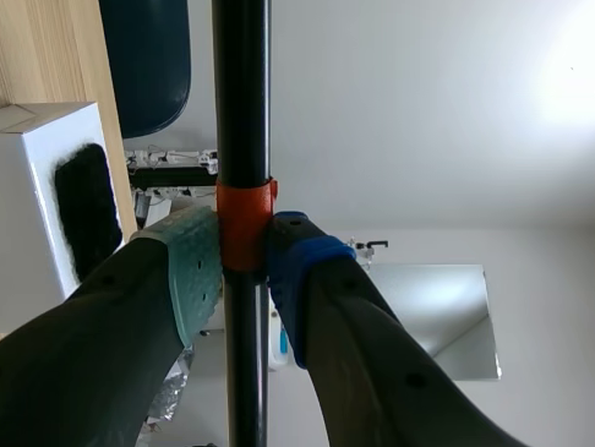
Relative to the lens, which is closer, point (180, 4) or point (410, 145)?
point (180, 4)

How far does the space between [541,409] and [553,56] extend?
165.2cm

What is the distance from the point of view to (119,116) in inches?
24.78

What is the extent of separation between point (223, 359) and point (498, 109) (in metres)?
1.786

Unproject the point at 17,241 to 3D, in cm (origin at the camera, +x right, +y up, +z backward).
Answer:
(-19.3, -1.3, -32.5)

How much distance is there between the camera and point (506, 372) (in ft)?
7.861

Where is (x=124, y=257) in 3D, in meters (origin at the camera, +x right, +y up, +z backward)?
(-0.034, -0.007, -0.094)

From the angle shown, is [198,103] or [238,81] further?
[198,103]

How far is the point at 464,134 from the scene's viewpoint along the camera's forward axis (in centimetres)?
196.1

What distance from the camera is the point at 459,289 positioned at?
2.559 meters

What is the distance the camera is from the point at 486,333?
8.186 feet

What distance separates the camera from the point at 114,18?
23.34 inches

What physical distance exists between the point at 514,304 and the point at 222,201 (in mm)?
2727

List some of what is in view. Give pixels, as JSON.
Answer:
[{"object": "orange band", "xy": [245, 223]}]

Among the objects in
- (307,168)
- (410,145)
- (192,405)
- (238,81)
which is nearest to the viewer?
(238,81)

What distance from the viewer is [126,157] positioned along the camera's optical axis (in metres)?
1.877

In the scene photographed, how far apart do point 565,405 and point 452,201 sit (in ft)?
3.668

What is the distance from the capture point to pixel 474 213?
2522 millimetres
